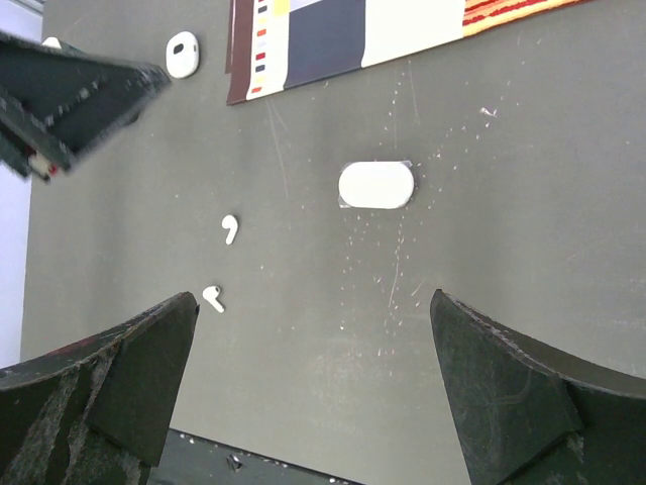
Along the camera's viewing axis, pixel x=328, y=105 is 393 mm out.
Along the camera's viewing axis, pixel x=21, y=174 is 205 mm out.
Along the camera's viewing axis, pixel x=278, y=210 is 415 mm out.
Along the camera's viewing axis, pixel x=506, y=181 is 302 mm out.
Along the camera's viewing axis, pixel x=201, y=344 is 458 mm out.
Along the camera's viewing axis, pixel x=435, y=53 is 339 mm out.
